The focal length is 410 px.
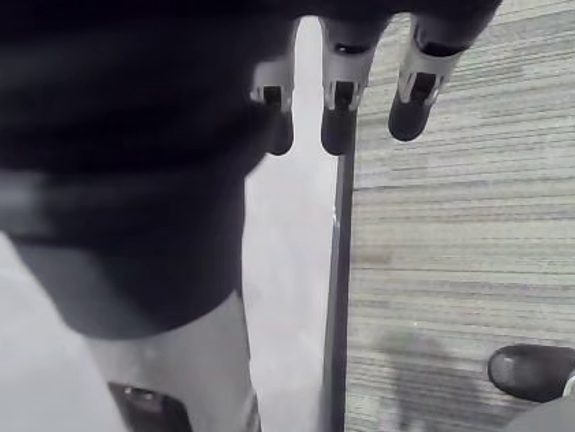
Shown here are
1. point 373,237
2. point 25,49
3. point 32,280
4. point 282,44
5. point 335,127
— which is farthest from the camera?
point 373,237

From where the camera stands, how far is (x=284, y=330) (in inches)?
18.70

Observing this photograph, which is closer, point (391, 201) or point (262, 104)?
point (262, 104)

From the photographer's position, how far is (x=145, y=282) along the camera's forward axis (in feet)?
0.20

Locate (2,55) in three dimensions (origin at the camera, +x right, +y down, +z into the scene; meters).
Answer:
(-0.031, -0.017, 0.046)

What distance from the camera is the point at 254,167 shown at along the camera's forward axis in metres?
0.07

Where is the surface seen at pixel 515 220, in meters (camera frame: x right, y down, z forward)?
(0.308, 0.007, 0.566)

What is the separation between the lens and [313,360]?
550mm

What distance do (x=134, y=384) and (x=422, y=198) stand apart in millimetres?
604

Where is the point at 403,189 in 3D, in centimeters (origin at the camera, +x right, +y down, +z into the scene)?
(17.7, -4.0, 64.4)

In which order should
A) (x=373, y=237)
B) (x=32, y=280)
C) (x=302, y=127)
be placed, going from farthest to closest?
(x=373, y=237)
(x=302, y=127)
(x=32, y=280)

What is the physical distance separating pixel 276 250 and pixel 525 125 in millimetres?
404

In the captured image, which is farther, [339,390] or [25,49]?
[339,390]

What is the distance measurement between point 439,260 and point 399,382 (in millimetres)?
182

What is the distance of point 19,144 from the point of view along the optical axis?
51 mm

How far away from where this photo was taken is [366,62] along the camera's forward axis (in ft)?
0.45

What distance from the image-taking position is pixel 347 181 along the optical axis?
0.67 meters

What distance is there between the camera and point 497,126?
0.61 metres

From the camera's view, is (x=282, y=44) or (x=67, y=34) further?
(x=282, y=44)

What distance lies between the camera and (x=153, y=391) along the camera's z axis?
0.07m

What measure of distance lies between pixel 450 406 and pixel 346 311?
19.1 cm

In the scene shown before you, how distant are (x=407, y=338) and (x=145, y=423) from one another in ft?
1.83

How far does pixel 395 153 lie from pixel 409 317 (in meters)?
0.26
